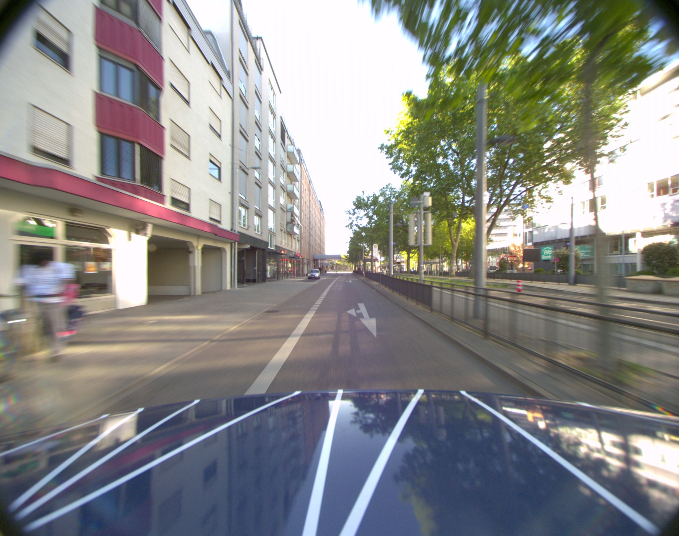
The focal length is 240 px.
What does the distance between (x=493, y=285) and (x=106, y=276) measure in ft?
78.5

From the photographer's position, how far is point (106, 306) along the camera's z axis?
817cm

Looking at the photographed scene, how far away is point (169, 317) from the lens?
312 inches

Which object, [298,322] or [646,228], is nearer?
[298,322]

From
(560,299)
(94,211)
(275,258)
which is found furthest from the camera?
(275,258)

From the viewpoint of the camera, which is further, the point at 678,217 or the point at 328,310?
the point at 678,217

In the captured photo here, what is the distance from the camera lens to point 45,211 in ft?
21.1

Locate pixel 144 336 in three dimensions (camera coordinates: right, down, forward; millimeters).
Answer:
(-4842, 1629, 5874)

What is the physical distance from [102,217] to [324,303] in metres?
8.63

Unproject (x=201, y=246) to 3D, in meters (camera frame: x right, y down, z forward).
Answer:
(-8.01, -1.40, 13.67)

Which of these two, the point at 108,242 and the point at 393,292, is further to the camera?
the point at 393,292

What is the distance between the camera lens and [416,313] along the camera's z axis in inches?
306

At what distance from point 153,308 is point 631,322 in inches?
632

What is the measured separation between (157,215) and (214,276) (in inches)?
339

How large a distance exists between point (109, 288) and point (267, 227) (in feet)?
57.0

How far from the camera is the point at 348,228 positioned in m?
28.6

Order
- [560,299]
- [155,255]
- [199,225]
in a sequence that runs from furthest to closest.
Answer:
[155,255], [560,299], [199,225]

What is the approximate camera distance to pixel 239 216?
60.4ft

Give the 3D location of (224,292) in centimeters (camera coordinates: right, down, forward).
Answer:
(-754, 142, 1553)

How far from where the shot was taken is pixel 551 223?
45.8 m

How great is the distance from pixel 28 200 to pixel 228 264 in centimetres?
1075

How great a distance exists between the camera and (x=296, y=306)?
10.7 m

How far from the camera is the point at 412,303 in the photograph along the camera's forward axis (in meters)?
9.68
